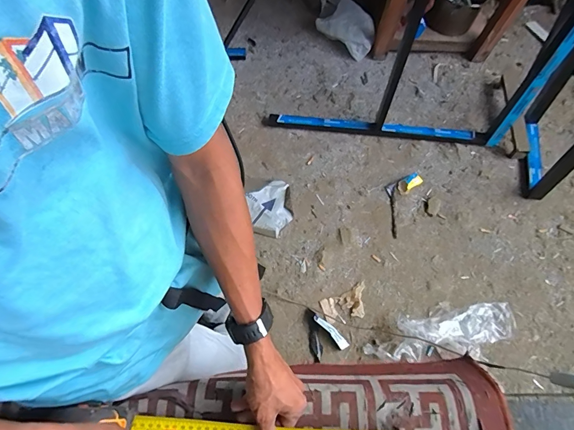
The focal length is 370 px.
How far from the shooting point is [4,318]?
257 mm

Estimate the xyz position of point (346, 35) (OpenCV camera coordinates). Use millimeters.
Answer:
(264, -793, 1590)

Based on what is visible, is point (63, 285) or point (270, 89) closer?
point (63, 285)

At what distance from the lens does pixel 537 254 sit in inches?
53.05

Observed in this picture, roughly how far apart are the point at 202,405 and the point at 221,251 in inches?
9.63

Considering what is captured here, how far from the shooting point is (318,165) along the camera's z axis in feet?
4.798

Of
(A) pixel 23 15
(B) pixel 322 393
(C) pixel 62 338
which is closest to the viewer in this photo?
(A) pixel 23 15

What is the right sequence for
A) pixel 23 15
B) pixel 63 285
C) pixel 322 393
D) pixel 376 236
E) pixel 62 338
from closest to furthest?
pixel 23 15
pixel 63 285
pixel 62 338
pixel 322 393
pixel 376 236

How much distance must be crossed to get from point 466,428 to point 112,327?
45.5 centimetres

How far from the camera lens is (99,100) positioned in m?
0.263

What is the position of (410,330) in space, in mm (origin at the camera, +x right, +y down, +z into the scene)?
(400, 375, 1192)

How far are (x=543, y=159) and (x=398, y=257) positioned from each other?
755 millimetres

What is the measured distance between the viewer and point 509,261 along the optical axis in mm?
1338

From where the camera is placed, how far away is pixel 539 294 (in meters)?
1.294

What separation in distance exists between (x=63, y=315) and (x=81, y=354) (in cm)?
6.8

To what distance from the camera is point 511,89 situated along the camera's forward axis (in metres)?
1.591

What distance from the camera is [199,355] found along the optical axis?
1.976 feet

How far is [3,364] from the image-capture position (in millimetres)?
295

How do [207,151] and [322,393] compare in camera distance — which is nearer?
[207,151]

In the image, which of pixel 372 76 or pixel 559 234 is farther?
pixel 372 76

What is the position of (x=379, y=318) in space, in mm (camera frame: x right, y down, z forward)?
(316, 355, 1255)

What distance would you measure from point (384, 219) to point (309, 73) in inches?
29.63

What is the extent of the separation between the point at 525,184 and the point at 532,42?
697 millimetres
